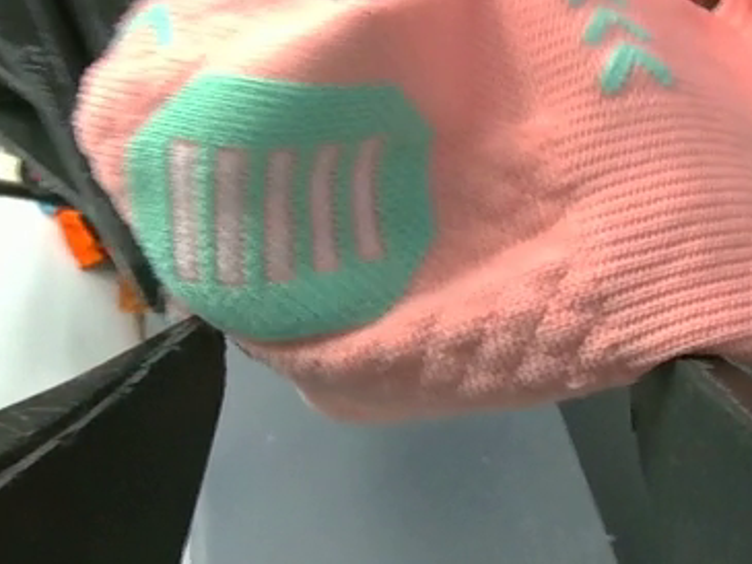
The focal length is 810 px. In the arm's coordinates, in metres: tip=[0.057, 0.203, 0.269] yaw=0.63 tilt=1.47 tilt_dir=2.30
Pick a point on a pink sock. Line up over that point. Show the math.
Pink sock: pixel (516, 178)
Where the gripper would land: (423, 326)
Error right in the image ≈ 0.039 m
Error up in the image ≈ 0.005 m
Image right, in the arm's axes = (cos(yaw), sin(yaw)) = (cos(0.63), sin(0.63)) = (0.808, 0.589)
Image up, in the arm's axes = (-sin(yaw), cos(yaw)) = (-0.589, 0.808)
Move = error right × image right + error up × image up = 0.039 × (0.808, 0.589) + 0.005 × (-0.589, 0.808) = (0.029, 0.027) m
New position = tip + move = (0.057, 0.203) + (0.029, 0.027) = (0.086, 0.230) m
Length of the move = √(0.029² + 0.027²) = 0.040 m
Lined up to begin with (within 0.02 m)? 0.040 ≥ 0.02, so no
